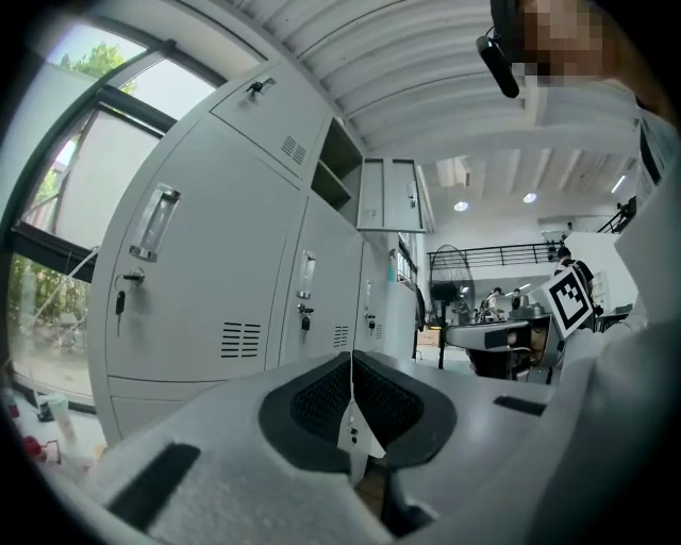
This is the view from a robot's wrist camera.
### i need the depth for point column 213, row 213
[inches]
8.0in

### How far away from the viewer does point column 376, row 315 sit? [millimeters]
672mm

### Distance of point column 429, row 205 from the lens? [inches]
195.1in

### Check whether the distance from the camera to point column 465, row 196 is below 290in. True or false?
True

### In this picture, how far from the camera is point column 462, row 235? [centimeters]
521.6cm

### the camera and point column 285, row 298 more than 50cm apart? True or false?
False

